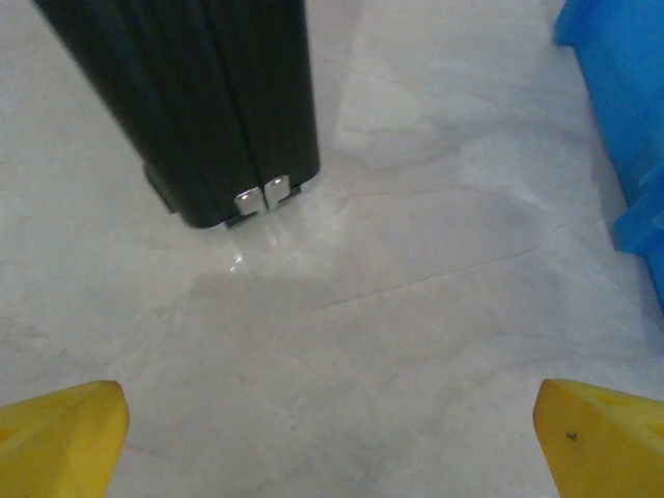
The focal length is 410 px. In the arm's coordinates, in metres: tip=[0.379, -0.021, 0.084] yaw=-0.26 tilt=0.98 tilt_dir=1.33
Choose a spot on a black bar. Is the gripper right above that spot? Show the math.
Black bar: at (208, 104)
Where the gripper would land: (332, 434)
Offset right in the picture ~ -0.034 m
Offset up in the picture ~ 0.081 m
Picture right, in the arm's axes = (cos(yaw), sin(yaw)) = (cos(-0.26), sin(-0.26)) = (0.966, -0.257)
Picture up, in the arm's axes = (-sin(yaw), cos(yaw)) = (0.257, 0.966)
Move = offset right * picture right + offset up * picture up = -0.034 * (0.966, -0.257) + 0.081 * (0.257, 0.966) = (-0.012, 0.087) m
Goal = tip + move = (0.379, -0.021) + (-0.012, 0.087) = (0.367, 0.066) m
Distance to move = sqrt((-0.012)**2 + 0.087**2) = 0.088 m
Lined up (within 0.02 m)? 0.088 >= 0.02, so no
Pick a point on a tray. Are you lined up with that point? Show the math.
Tray: at (623, 125)
Where the gripper would land: (332, 434)
Offset right in the picture ~ 0.133 m
Offset up in the picture ~ 0.122 m
Picture right, in the arm's axes = (cos(yaw), sin(yaw)) = (cos(-0.26), sin(-0.26)) = (0.966, -0.257)
Picture up, in the arm's axes = (-sin(yaw), cos(yaw)) = (0.257, 0.966)
Move = offset right * picture right + offset up * picture up = 0.133 * (0.966, -0.257) + 0.122 * (0.257, 0.966) = (0.160, 0.084) m
Goal = tip + move = (0.379, -0.021) + (0.160, 0.084) = (0.539, 0.063) m
Distance to move = sqrt(0.160**2 + 0.084**2) = 0.181 m
Lined up (within 0.02 m)? 0.181 >= 0.02, so no
